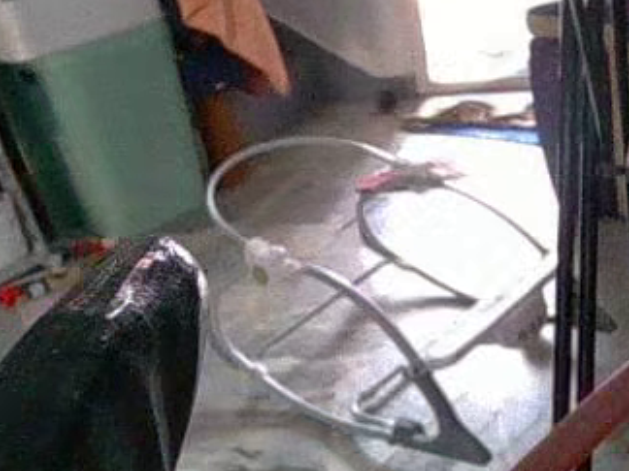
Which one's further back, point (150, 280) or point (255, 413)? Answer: point (255, 413)
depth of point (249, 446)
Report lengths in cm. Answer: approx. 129 centimetres
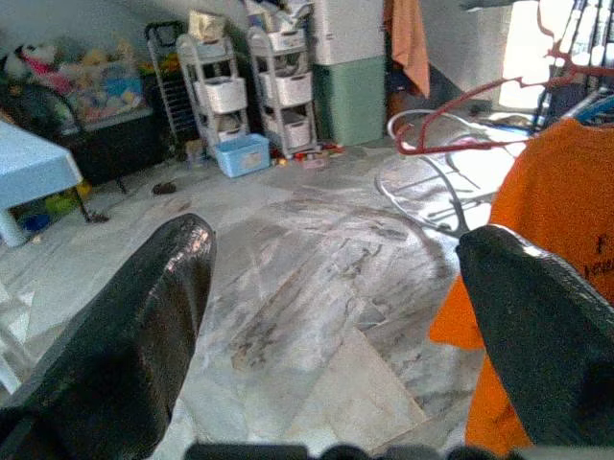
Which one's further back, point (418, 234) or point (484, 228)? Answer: point (418, 234)
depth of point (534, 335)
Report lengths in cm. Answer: approx. 7 centimetres
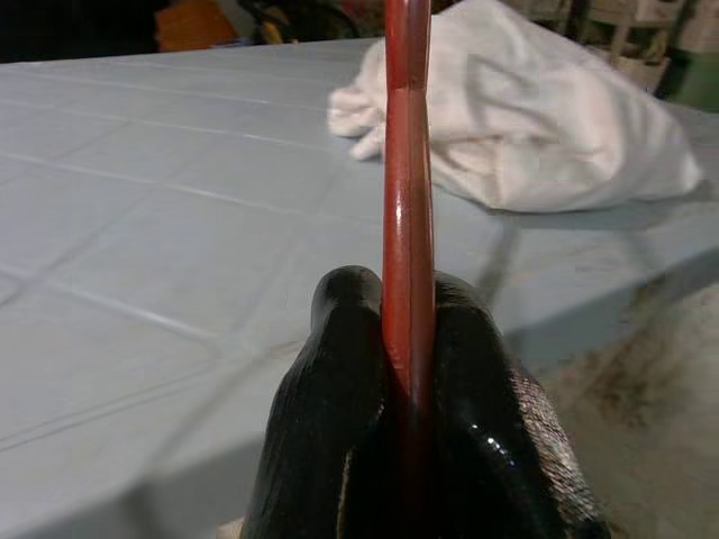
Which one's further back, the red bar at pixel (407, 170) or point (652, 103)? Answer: point (652, 103)
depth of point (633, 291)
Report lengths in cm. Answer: approx. 24 centimetres
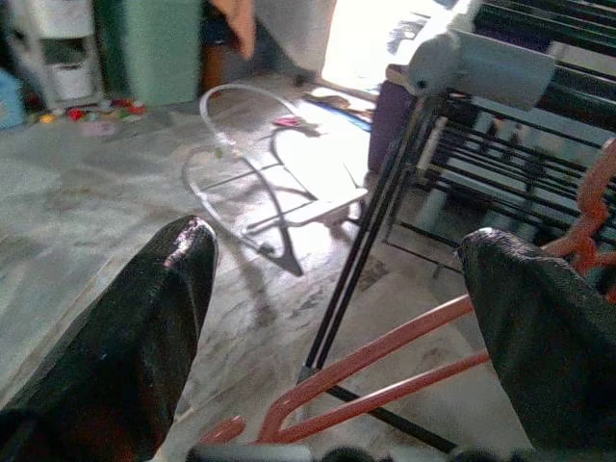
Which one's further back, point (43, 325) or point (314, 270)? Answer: point (314, 270)
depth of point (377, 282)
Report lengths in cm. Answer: approx. 127 centimetres
